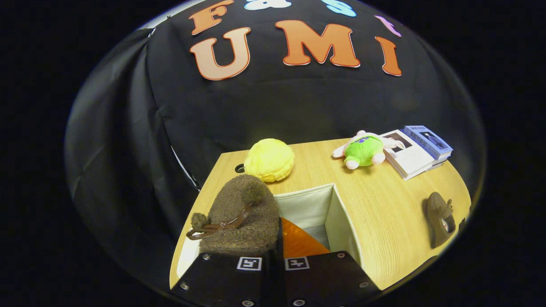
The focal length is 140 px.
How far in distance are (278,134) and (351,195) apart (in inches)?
19.45

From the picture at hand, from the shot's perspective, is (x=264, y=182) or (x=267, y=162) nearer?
(x=267, y=162)

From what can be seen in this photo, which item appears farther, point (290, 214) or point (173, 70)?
point (173, 70)

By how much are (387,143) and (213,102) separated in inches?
30.58

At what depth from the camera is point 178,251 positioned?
0.260 metres

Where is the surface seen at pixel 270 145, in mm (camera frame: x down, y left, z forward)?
(-30, 8, 458)

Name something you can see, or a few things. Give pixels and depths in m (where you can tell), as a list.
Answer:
- light wooden desk (385, 215): 0.256 m
- open cream fabric storage box (327, 210): 0.245 m
- dark strap (244, 215)

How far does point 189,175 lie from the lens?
0.957 metres

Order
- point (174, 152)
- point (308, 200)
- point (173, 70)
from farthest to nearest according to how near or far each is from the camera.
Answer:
point (174, 152), point (173, 70), point (308, 200)

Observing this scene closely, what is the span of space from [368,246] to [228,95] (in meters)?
0.819

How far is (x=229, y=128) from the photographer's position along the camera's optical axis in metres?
0.736

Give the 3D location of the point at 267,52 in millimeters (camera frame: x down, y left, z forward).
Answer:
(-506, 27, 482)

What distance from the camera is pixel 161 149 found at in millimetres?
666

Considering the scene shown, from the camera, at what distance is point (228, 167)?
61.3 cm

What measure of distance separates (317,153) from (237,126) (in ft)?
1.400

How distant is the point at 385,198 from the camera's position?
30.2 centimetres

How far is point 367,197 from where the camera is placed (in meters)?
0.329

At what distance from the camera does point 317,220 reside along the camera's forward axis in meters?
0.266
